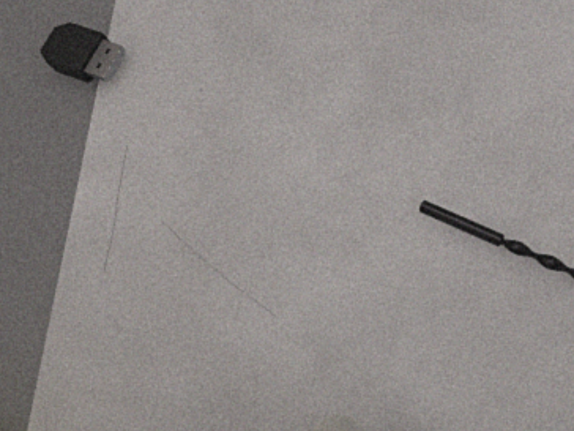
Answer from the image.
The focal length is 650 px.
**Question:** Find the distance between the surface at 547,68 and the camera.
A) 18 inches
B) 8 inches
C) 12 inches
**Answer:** B) 8 inches

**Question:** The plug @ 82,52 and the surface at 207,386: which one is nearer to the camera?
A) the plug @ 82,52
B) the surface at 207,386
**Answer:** B) the surface at 207,386

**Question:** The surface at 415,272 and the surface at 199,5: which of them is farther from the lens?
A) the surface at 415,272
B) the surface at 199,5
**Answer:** B) the surface at 199,5

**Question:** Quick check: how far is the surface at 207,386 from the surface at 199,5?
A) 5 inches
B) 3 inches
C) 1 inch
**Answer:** A) 5 inches

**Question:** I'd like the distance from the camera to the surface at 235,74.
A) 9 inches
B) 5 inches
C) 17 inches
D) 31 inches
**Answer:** A) 9 inches

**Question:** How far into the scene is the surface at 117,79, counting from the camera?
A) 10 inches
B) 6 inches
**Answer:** A) 10 inches

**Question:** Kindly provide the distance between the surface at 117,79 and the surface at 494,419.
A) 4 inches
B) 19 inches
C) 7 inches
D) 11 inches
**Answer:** C) 7 inches

